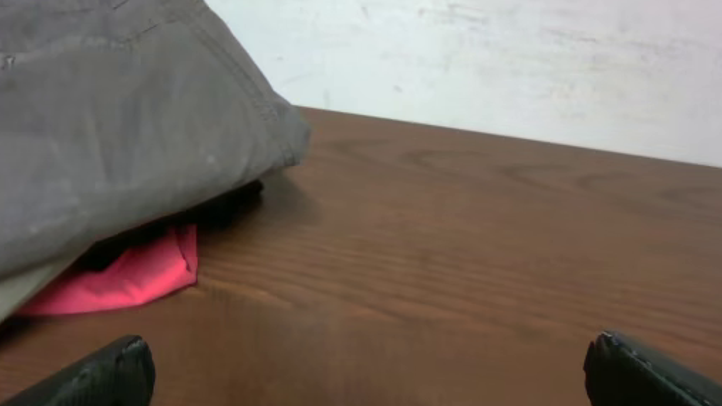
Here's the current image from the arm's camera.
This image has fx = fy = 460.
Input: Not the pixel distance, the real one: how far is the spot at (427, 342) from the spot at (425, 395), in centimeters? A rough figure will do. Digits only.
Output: 4
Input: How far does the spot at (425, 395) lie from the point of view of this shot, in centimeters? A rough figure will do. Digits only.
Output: 28
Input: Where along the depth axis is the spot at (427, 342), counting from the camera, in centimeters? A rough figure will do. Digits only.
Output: 31
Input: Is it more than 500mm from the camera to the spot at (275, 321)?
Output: no
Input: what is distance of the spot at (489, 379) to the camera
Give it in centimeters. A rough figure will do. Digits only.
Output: 29
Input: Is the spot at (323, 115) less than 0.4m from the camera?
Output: no
